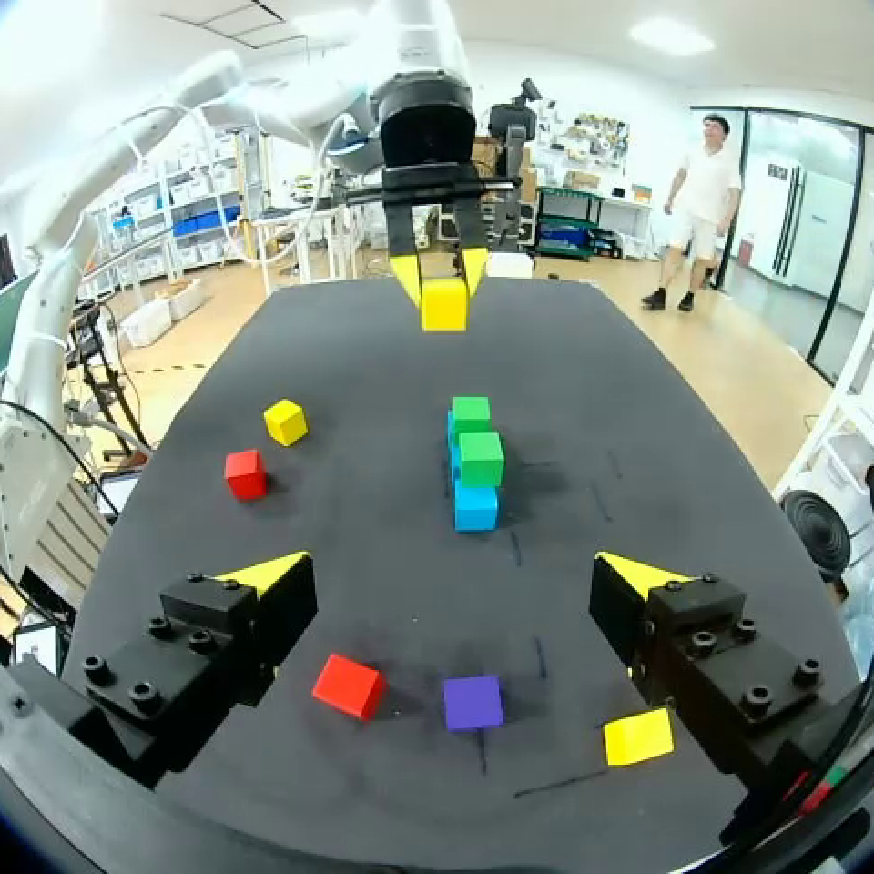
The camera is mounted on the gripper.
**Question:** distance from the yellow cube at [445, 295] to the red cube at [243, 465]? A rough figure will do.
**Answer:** approximately 22 centimetres

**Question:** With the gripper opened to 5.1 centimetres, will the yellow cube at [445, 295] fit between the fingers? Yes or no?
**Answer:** yes

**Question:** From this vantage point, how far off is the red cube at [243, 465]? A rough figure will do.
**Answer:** approximately 29 centimetres

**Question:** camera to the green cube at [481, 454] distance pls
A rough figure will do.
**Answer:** approximately 28 centimetres

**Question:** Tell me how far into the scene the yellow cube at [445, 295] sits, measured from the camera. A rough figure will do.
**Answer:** approximately 25 centimetres

